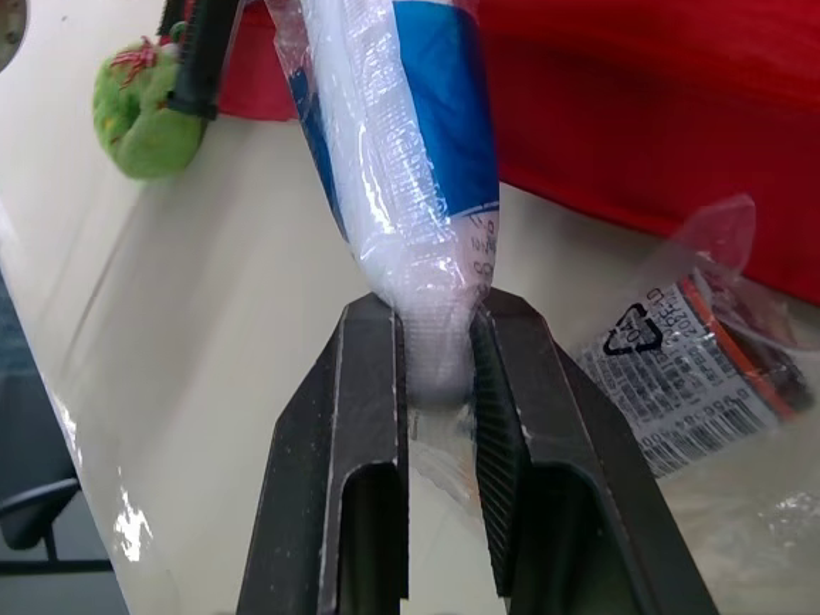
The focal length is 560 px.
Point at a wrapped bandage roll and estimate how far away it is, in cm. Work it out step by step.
Position in the image: (402, 118)
Edge pixels: (325, 190), (494, 139)
Size in the image = √((494 − 325)² + (190 − 139)²) = 177 px
True size ≈ 2.9 cm
Distance = focal length × true size / size in the image = 560 × 2.9 / 177 = 9.2 cm
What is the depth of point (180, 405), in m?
0.212
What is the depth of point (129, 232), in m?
0.269
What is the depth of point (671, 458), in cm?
9.7
